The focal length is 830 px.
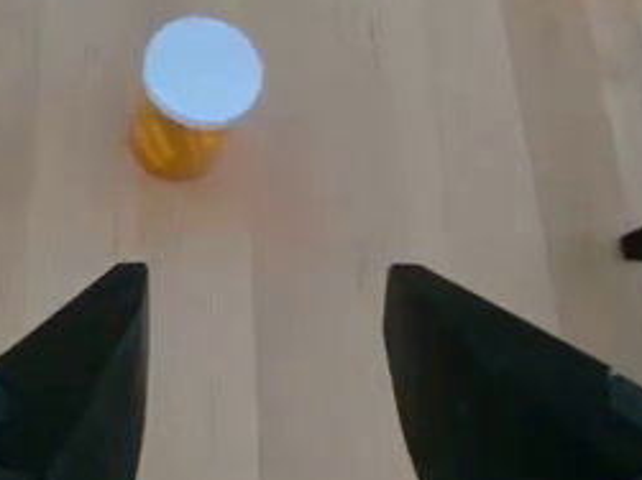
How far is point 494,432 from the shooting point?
7.8 centimetres

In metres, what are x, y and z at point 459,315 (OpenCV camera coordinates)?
(0.014, 0.007, 0.089)

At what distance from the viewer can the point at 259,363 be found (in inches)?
13.53

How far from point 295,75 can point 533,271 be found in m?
0.142

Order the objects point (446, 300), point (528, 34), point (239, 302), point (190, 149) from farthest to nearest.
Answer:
point (528, 34) > point (239, 302) > point (190, 149) > point (446, 300)

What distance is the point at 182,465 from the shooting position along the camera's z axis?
321 mm

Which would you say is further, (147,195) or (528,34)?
(528,34)

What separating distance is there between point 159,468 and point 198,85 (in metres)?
0.146

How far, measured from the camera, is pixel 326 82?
0.397m

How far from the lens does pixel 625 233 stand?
423 millimetres

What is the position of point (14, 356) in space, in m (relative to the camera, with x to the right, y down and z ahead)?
(-0.028, 0.011, 0.074)

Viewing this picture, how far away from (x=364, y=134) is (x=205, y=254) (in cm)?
9.9

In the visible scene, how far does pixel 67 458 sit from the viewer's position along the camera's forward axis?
0.062 meters

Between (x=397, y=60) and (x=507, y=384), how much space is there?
1.161 ft

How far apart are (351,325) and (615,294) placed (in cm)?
13.1

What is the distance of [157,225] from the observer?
34.7 centimetres

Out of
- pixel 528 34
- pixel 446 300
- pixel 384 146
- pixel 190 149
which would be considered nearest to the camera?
pixel 446 300

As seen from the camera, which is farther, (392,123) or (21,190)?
(392,123)

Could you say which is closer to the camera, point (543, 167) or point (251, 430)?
point (251, 430)

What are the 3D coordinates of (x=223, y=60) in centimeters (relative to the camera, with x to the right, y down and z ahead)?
(-3.7, -6.8, 30.6)

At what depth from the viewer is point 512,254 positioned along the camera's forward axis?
39.9cm

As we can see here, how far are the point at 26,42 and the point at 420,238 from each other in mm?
199

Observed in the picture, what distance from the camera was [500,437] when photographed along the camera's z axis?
0.077 meters
